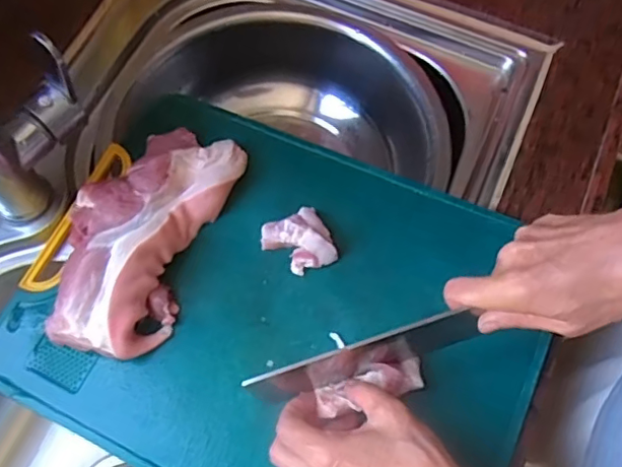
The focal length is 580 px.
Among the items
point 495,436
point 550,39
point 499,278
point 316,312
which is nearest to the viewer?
point 499,278

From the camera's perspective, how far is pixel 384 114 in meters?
0.598

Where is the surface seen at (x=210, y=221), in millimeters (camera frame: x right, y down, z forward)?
(-85, -10, 489)

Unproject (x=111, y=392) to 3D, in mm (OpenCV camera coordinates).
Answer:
(-151, 120, 437)

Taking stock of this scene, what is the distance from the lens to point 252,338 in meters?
0.449

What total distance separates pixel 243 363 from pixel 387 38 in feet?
1.191

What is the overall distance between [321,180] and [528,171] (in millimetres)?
179

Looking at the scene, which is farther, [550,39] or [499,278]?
[550,39]

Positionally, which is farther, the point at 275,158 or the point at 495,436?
the point at 275,158

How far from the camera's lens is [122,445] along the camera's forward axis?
419mm

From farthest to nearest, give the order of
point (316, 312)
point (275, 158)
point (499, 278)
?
point (275, 158) → point (316, 312) → point (499, 278)

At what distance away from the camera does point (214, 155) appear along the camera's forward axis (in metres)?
0.496

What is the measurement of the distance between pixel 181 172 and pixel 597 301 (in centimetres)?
32.8

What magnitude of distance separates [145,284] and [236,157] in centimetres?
13.5

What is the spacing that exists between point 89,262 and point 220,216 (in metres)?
0.115

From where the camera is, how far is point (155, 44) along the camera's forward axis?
0.572m

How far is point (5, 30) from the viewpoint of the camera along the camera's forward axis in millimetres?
545

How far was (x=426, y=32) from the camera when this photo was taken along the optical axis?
59.1 cm

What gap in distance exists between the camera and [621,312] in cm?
31.5

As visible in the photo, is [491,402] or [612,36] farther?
[612,36]

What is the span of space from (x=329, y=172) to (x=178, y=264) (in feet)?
0.495

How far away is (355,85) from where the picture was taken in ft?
2.022

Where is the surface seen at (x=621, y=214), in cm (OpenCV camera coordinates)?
(17.1, -1.0, 32.5)
